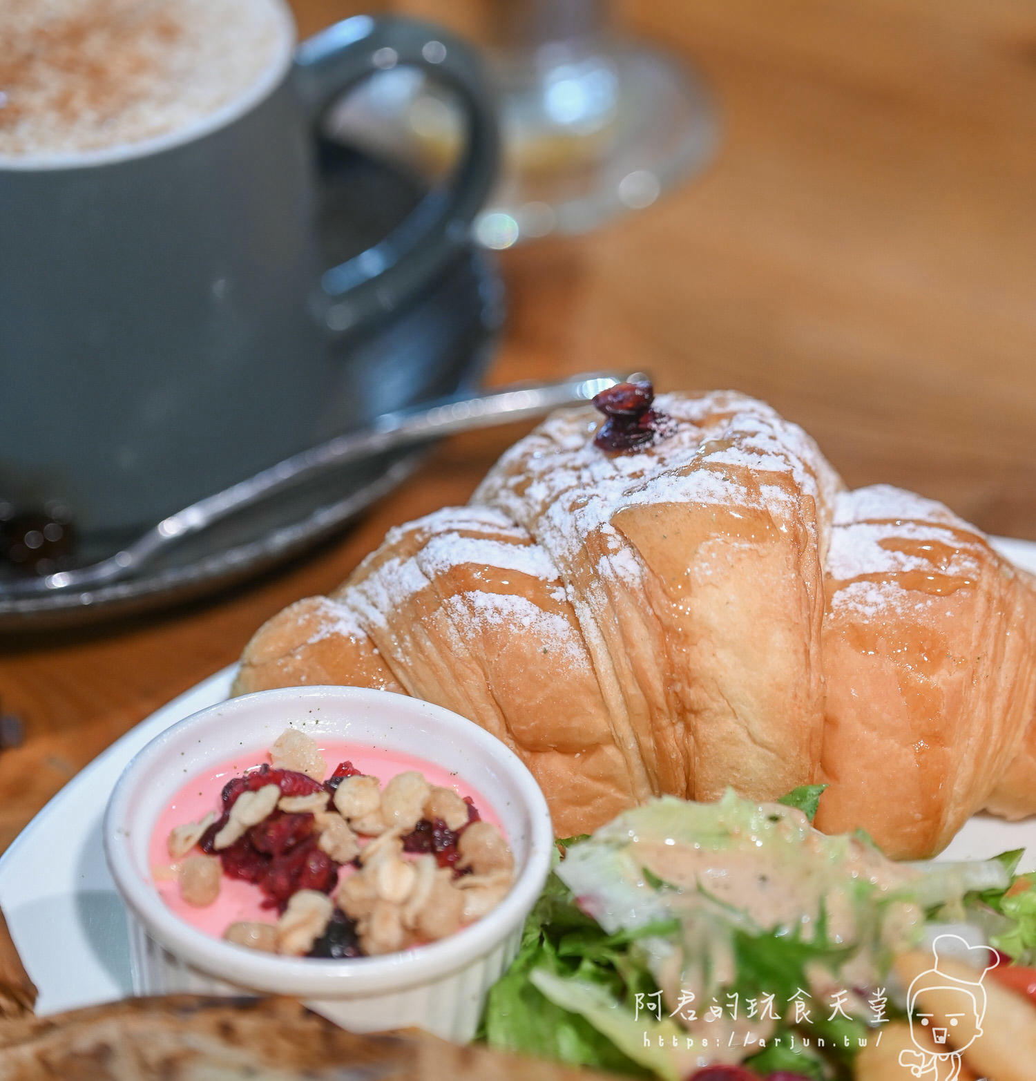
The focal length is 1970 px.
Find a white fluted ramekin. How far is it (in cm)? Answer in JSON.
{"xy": [324, 981], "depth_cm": 29.0}
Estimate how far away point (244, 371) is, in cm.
42.3
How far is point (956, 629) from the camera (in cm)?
34.1
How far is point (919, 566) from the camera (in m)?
0.348
